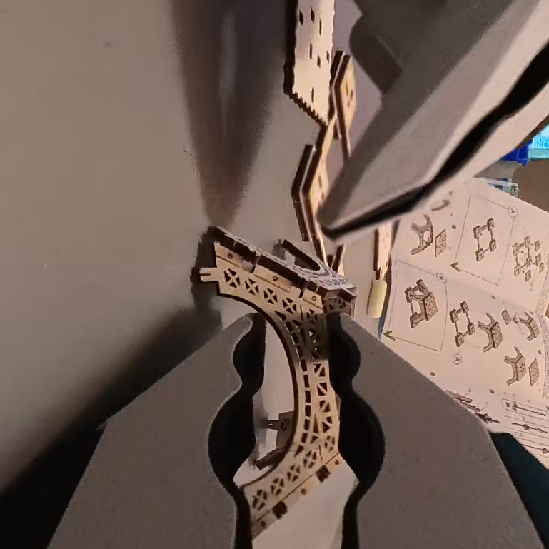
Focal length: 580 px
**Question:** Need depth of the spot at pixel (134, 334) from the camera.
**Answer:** 114mm.

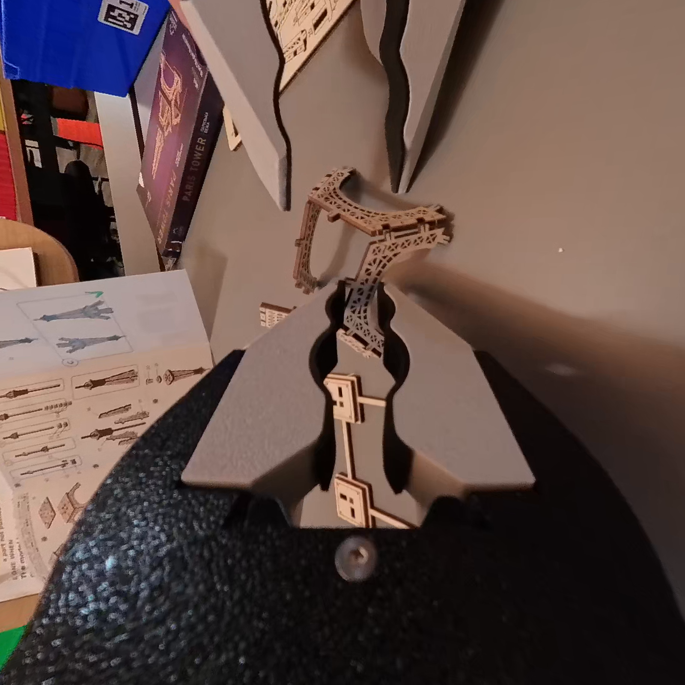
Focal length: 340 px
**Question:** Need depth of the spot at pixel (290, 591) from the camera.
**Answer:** 49mm.

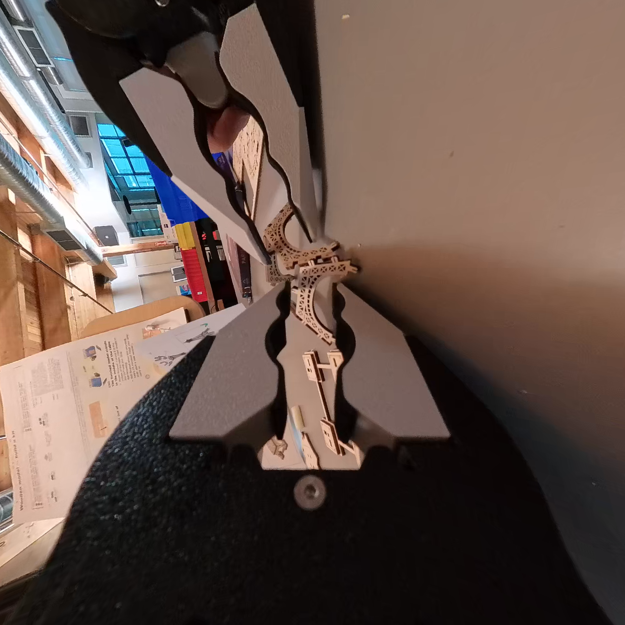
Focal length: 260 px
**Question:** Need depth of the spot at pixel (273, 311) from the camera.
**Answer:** 108mm.

